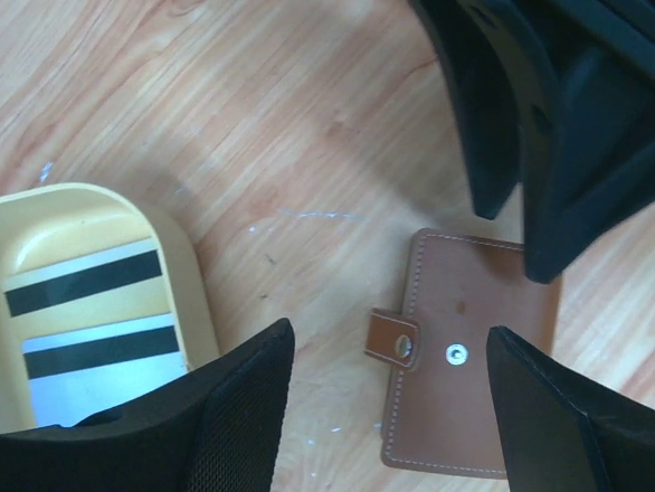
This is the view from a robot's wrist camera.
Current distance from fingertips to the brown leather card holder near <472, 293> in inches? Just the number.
2.8
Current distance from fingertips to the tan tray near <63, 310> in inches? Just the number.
6.9
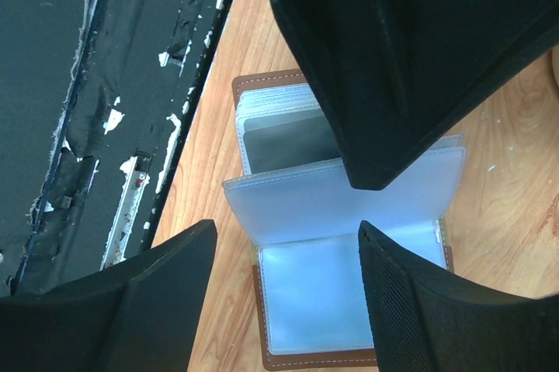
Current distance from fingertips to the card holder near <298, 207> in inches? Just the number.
0.4
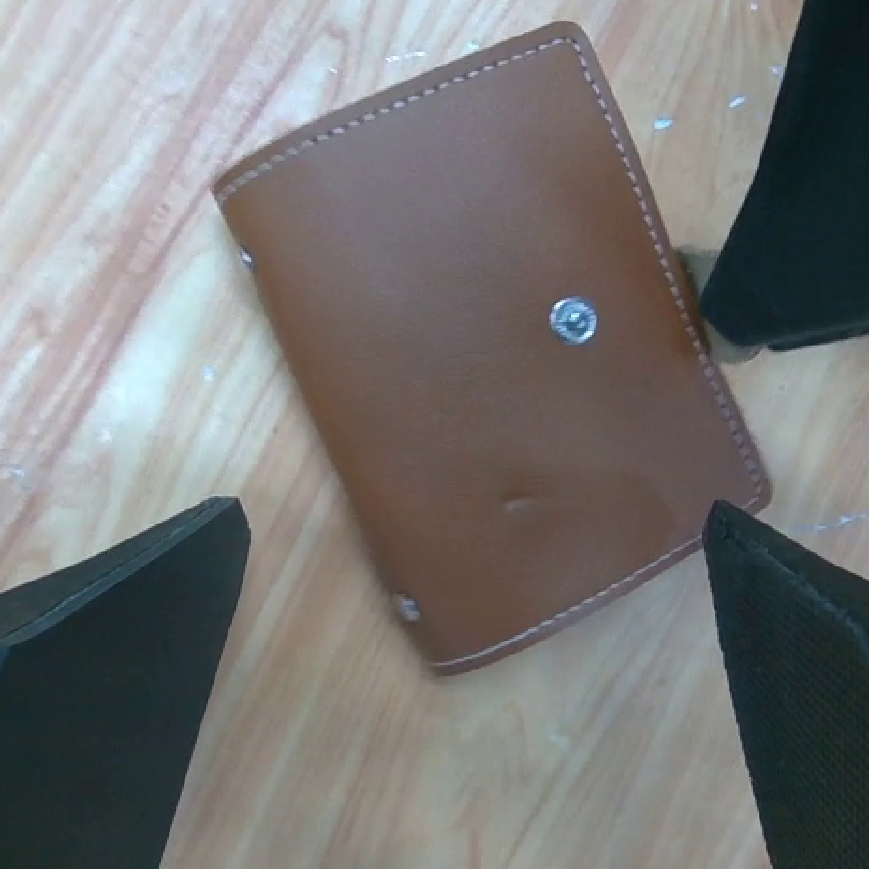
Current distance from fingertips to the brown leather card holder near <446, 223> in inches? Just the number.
2.2
